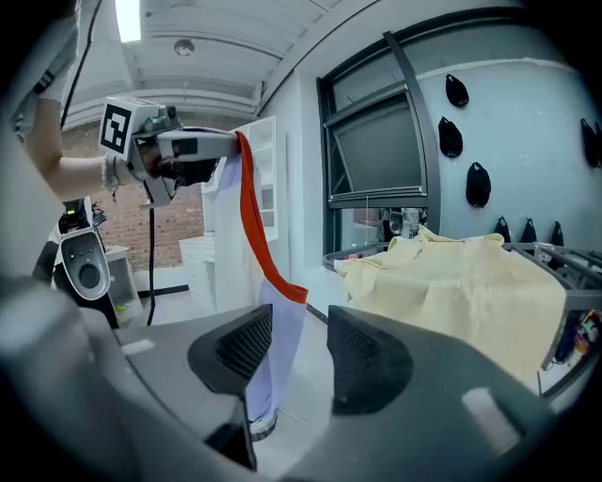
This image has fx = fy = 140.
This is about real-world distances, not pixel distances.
* **measured distance pixel column 188, row 209 to pixel column 341, row 149:** 199.8cm
* **pixel column 368, row 249 z distance from camera:** 55.9cm
* **pixel column 188, row 209 z-depth:** 161.6cm
* **dist pixel column 361, row 139 to pixel column 396, row 199:** 68.5cm
* **pixel column 323, row 166 to pixel column 180, row 319 dist:** 211.1cm
* **measured depth of pixel column 323, row 166:** 131.7cm
* **lens-to-pixel column 361, row 139 distance:** 109.9cm
